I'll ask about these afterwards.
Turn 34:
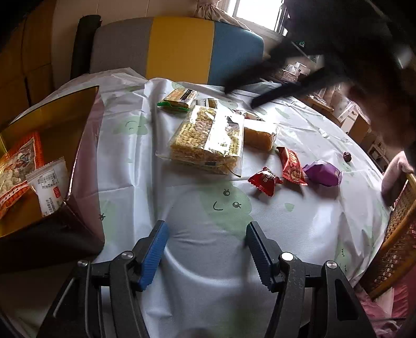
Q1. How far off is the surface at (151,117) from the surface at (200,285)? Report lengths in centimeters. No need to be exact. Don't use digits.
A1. Twenty-four centimetres

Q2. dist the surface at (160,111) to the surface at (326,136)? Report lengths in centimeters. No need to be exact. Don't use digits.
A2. Forty-seven centimetres

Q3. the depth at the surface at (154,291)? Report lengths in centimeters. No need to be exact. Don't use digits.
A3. Eight centimetres

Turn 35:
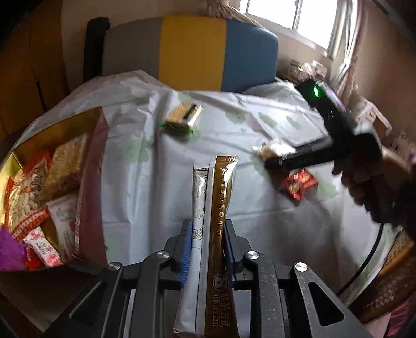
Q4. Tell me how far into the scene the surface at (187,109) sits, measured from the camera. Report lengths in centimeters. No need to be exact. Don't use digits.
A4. Thirty centimetres

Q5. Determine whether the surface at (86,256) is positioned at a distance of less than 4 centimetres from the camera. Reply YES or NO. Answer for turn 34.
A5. NO

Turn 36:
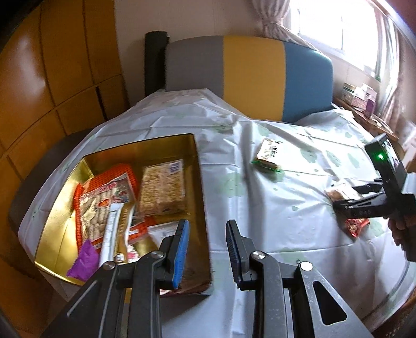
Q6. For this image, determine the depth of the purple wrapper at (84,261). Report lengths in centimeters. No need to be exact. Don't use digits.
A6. Eleven centimetres

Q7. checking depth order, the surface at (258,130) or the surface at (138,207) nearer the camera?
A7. The surface at (138,207)

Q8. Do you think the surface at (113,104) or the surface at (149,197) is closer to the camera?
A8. The surface at (149,197)

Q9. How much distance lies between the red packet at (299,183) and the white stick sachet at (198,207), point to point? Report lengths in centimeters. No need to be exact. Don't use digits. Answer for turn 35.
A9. Sixteen centimetres

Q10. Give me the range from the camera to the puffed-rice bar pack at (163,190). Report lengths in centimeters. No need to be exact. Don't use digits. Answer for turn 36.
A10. Twenty-three centimetres

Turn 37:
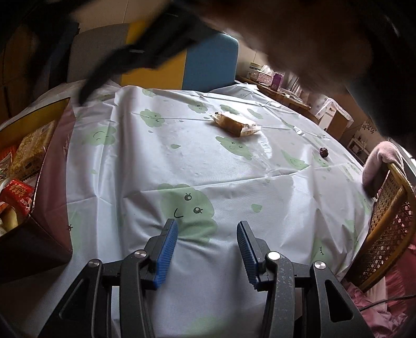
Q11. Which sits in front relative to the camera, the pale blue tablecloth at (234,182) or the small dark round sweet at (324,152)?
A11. The pale blue tablecloth

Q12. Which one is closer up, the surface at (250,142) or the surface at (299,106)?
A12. The surface at (250,142)

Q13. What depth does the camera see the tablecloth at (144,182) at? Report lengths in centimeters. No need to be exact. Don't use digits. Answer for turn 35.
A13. Nineteen centimetres

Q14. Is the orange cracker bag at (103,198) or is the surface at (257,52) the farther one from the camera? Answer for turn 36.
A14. The surface at (257,52)

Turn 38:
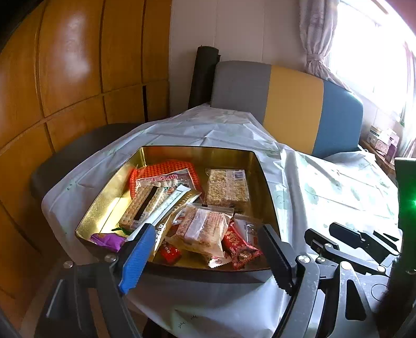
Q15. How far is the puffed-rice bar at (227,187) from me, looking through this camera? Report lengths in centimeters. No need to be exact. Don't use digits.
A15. Twenty-eight centimetres

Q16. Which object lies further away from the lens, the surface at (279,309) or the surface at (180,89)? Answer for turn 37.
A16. The surface at (180,89)

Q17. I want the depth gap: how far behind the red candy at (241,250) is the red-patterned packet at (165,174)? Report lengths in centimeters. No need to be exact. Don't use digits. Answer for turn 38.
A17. Seventeen centimetres

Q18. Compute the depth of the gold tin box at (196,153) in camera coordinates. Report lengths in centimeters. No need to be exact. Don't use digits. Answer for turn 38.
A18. Thirty-seven centimetres

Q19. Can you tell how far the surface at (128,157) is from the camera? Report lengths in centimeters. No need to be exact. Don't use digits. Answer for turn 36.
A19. Thirty-two centimetres

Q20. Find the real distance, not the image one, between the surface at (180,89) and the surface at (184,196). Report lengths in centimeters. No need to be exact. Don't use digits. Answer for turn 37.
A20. Ninety-four centimetres

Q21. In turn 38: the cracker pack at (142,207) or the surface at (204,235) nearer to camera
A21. The surface at (204,235)

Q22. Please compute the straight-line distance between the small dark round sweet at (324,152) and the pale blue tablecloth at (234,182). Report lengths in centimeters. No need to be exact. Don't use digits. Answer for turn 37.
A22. Thirty-three centimetres

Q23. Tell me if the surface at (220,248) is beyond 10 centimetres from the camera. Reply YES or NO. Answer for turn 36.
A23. YES

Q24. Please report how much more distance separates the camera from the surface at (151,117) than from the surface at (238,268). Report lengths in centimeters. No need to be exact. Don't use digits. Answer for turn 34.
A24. Fourteen centimetres

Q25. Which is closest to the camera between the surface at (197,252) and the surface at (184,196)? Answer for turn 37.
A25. The surface at (197,252)

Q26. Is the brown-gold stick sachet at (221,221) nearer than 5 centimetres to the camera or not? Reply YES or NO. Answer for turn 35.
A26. NO

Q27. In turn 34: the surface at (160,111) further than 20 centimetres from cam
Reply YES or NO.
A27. YES

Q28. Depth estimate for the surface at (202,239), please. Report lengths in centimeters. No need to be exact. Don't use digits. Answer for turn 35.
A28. Ten centimetres

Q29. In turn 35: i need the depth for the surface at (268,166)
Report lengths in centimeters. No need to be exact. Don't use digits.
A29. Twenty-four centimetres

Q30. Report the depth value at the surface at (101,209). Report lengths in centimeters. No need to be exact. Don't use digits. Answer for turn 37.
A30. Eleven centimetres

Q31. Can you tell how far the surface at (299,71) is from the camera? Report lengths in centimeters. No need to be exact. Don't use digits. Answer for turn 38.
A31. Seventy-nine centimetres

